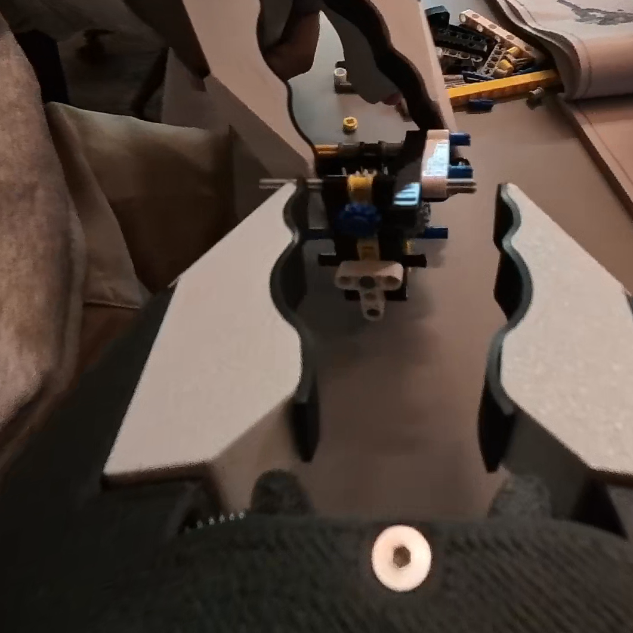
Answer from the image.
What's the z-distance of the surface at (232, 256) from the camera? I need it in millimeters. About 104 mm from the camera.
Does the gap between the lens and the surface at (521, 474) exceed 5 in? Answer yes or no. no
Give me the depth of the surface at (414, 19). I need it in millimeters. Close to 166 mm.
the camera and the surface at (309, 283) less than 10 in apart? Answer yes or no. yes
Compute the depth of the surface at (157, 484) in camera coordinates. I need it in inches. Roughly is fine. 3 in.
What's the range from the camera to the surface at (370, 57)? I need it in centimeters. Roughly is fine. It's about 19 cm away.
